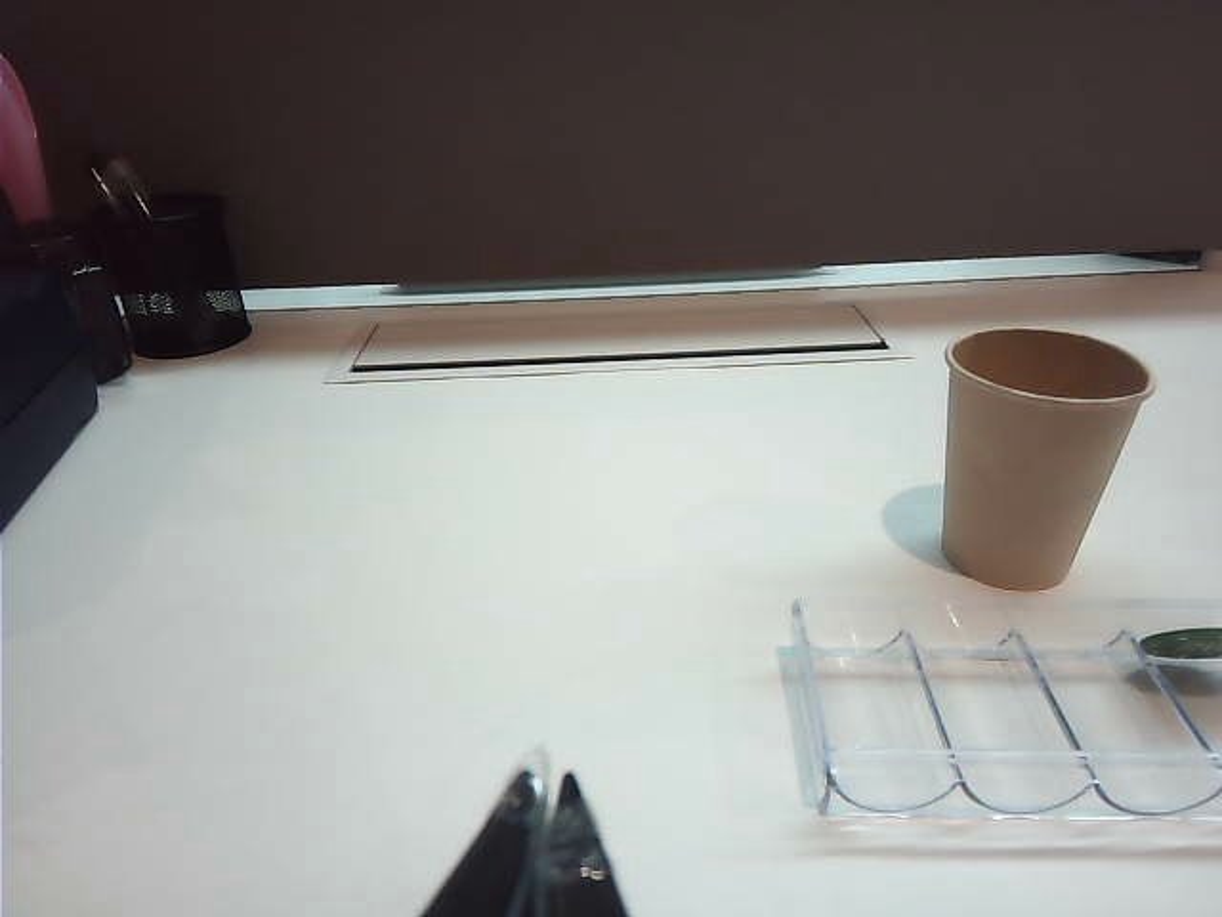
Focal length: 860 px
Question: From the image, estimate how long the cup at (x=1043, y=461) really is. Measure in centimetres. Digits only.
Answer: 11.0

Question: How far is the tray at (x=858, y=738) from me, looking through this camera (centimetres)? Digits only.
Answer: 29.6

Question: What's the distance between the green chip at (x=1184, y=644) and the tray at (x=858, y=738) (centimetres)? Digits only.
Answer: 12.6

